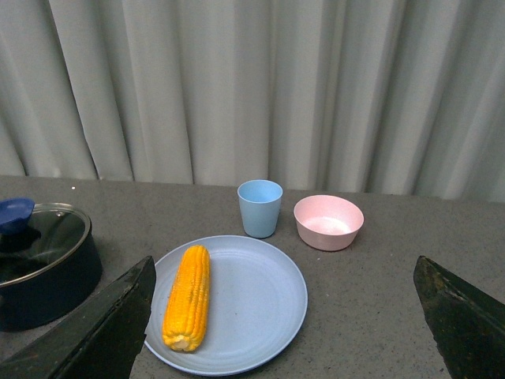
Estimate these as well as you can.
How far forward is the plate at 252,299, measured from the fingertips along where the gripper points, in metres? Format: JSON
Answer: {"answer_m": 0.230}
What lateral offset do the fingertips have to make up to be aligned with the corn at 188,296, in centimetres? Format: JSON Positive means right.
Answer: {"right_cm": -8.7}
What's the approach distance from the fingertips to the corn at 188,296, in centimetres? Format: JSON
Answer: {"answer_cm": 19.3}
